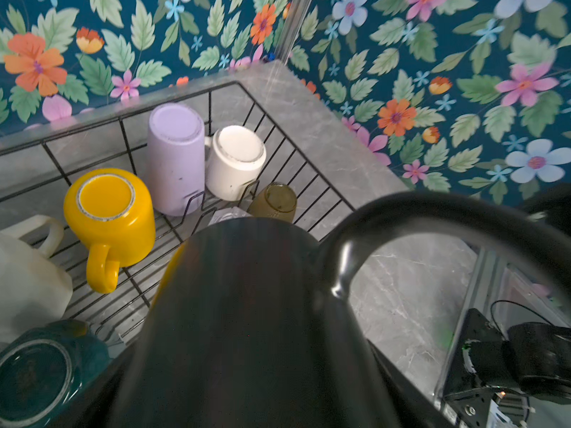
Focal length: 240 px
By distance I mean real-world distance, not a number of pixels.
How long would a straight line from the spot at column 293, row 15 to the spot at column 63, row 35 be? Best guess: 54.5 centimeters.
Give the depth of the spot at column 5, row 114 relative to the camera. It's 30.5 centimeters away.
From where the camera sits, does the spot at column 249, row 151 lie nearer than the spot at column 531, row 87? Yes
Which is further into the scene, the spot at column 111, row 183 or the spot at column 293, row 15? the spot at column 293, row 15
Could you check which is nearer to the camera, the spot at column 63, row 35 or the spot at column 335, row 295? The spot at column 335, row 295, I think.
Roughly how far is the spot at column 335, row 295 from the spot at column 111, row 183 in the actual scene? Just about 25.3 centimeters.
